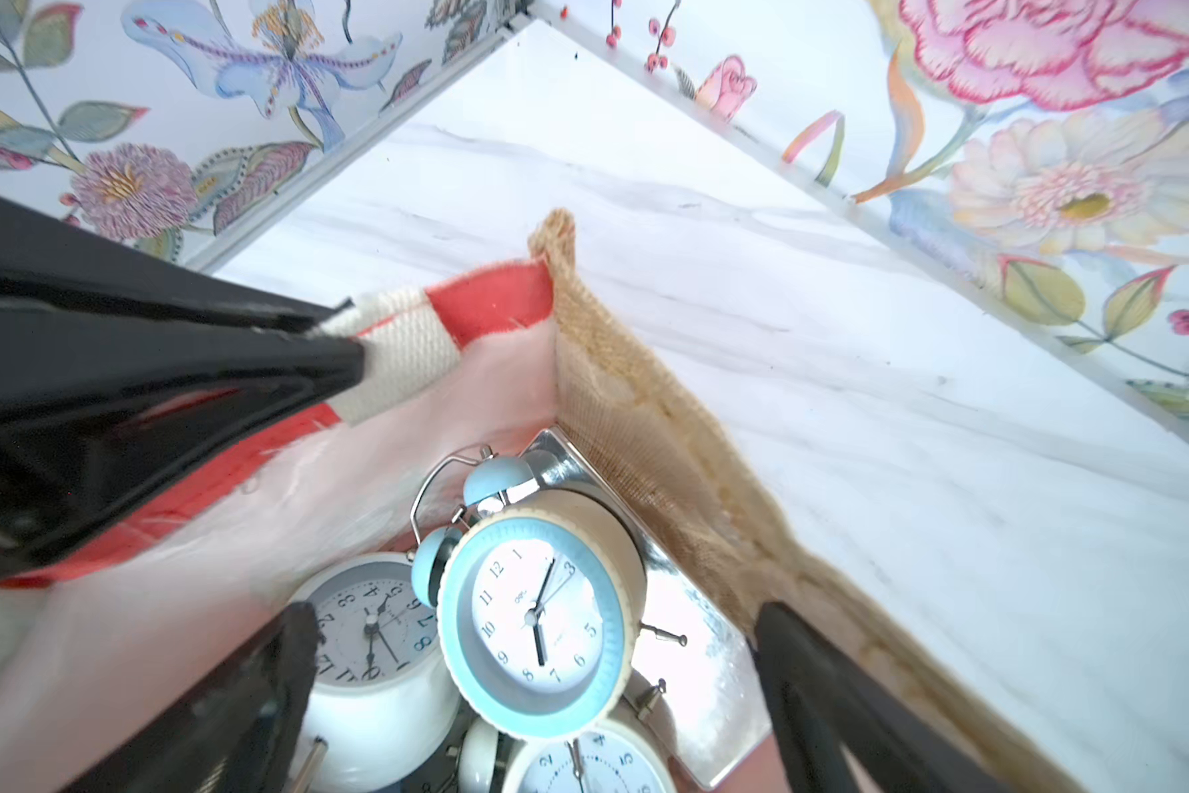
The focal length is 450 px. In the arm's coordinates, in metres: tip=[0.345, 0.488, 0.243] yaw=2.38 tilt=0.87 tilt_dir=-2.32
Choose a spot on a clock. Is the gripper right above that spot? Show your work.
Clock: pixel (536, 625)
Going straight down, the gripper lands at: (539, 609)
Error right in the picture ≈ -0.001 m
Error up in the picture ≈ -0.005 m
Picture right, in the arm's axes = (cos(yaw), sin(yaw)) = (cos(2.38), sin(2.38)) = (-0.724, 0.690)
Picture up, in the arm's axes = (-sin(yaw), cos(yaw)) = (-0.690, -0.724)
Move = error right × picture right + error up × picture up = -0.001 × (-0.724, 0.690) + (-0.005) × (-0.690, -0.724) = (0.004, 0.003) m
Goal = tip + move = (0.345, 0.488) + (0.004, 0.003) = (0.349, 0.491) m
Distance to move = √(0.004² + 0.003²) = 0.005 m
Lined up (within 0.02 m)? 0.005 < 0.02, so yes
